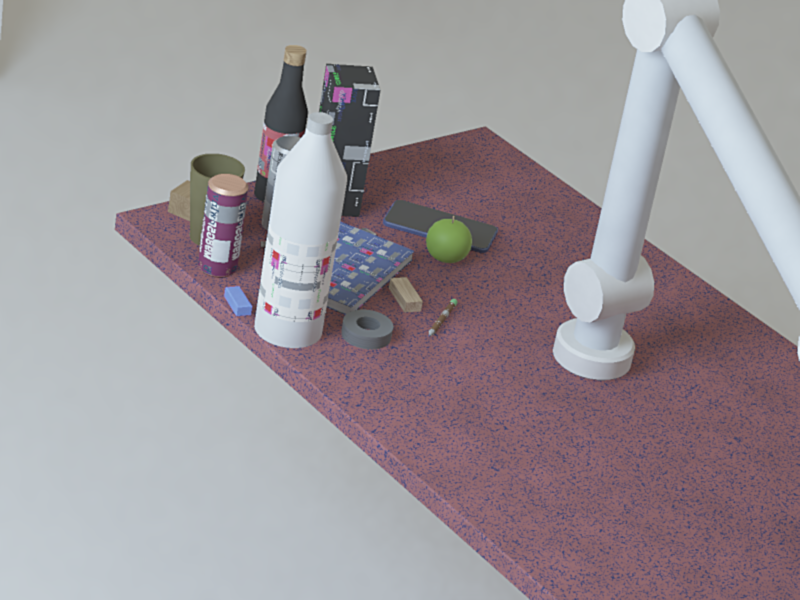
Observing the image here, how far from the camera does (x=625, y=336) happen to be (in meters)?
3.005

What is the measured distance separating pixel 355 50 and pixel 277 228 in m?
2.434

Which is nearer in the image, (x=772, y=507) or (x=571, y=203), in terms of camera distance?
(x=772, y=507)

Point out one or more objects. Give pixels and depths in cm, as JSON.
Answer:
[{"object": "block", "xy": [238, 301], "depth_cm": 296.6}]

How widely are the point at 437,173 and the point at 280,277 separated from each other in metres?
0.573

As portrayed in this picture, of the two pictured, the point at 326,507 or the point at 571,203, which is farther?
the point at 326,507

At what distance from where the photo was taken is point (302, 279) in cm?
286.7

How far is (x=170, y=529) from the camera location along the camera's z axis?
3.635m

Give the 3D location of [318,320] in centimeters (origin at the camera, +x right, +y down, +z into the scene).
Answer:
(-10.5, 2.6, 292.0)

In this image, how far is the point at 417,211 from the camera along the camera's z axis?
10.687 ft

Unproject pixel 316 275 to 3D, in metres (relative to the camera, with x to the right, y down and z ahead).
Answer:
(-0.105, -0.031, 2.871)

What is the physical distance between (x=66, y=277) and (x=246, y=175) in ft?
1.874

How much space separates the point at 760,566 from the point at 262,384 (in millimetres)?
1508

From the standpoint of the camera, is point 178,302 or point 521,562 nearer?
point 521,562

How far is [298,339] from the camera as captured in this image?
2916mm

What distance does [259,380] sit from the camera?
158.72 inches

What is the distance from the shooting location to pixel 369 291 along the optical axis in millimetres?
3040

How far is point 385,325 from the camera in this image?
9.730ft
